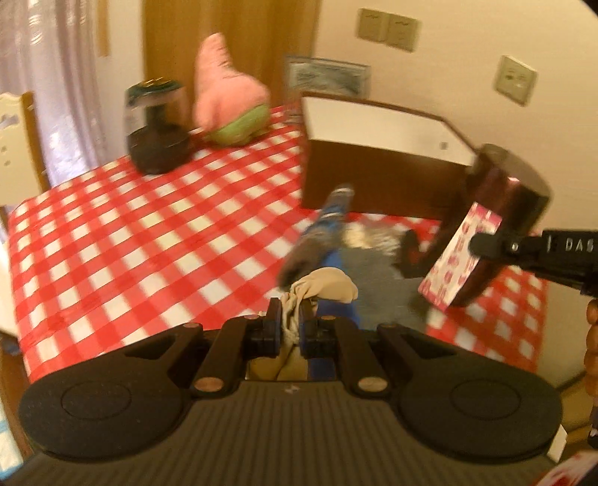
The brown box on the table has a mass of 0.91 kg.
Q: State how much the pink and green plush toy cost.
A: The photo can't show what the plush toy cost.
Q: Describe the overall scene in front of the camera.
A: A table with a red and white checked cloth stands against a pale wall, holding a pink and green plush toy, a dark container with a clear upper part, a brown box with a white top or interior, and some bunched fabric. Black gripper parts fill the bottom of the view, holding a piece of beige cloth. At the right, another black device is next to a dark, shiny cylindrical object and a pink-and-white patterned piece.
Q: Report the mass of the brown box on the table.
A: 0.91 kg
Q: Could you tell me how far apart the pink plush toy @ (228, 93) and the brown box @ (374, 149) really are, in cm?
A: 30 cm
